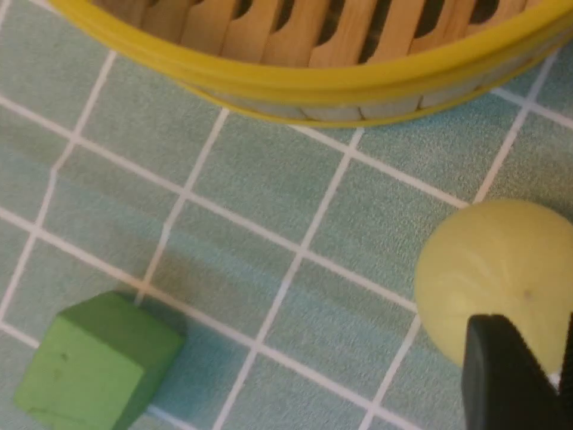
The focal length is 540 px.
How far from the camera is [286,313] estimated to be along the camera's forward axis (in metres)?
0.195

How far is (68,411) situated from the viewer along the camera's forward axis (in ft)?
0.591

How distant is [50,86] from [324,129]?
0.108m

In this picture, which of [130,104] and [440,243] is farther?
[130,104]

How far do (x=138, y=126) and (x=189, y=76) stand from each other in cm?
7.6

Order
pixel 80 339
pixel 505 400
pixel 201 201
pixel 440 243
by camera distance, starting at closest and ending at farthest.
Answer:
pixel 505 400 < pixel 440 243 < pixel 80 339 < pixel 201 201

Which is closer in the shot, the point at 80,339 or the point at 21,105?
the point at 80,339

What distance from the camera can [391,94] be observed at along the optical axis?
0.426 ft

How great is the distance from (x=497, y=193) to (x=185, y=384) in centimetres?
13.2

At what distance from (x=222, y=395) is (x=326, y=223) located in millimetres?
75

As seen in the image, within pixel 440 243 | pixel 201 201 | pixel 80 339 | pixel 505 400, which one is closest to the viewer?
pixel 505 400

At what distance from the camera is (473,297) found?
0.146 m

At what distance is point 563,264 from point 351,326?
74 mm

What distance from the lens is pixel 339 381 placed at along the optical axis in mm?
191

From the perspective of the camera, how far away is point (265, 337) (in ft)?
0.647

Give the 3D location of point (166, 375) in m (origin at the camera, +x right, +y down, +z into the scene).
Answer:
(-0.045, 0.061, 0.207)

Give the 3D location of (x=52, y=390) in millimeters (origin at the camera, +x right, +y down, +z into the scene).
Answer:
(-76, 57, 181)

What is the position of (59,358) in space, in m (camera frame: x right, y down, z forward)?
(-0.073, 0.047, 0.180)

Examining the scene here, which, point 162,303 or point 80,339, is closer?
point 80,339

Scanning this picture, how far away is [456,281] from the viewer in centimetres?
14.8

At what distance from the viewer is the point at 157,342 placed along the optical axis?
0.633 feet

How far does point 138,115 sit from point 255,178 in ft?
0.167

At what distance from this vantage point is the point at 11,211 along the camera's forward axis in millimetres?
220
